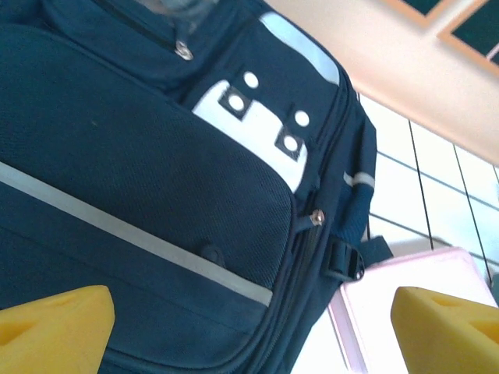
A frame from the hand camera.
Compare the pink case at (361, 304) and the bag at (185, 171): which one is closer to the gripper's fingertips?
Answer: The bag.
From the black plastic buckle, which vertical direction in the image leads to the silver zip slider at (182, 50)? Say up or down.
Answer: Up.
Getting the black plastic buckle to the bag at (185, 171) means moving it which way on screen, right or left?
Answer: Left.
Taking the silver zip slider as the fixed target, in which direction, right or left, must the pink case at (361, 304) travel within the frame?
Answer: Left.
